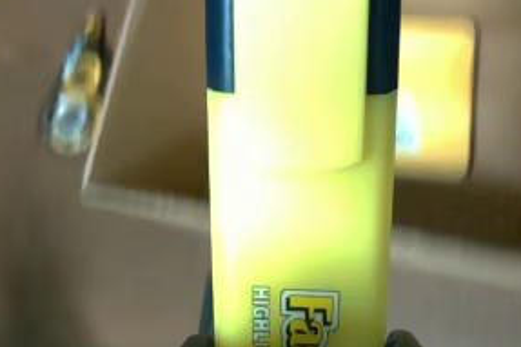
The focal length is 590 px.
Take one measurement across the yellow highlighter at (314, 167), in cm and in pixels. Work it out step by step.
Physical span: about 2.3 cm
Endpoints: (211, 167), (393, 167)
Span in pixels = 393 - 211 = 182 px
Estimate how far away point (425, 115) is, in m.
0.30
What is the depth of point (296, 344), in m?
0.08
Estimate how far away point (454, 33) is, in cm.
30.8
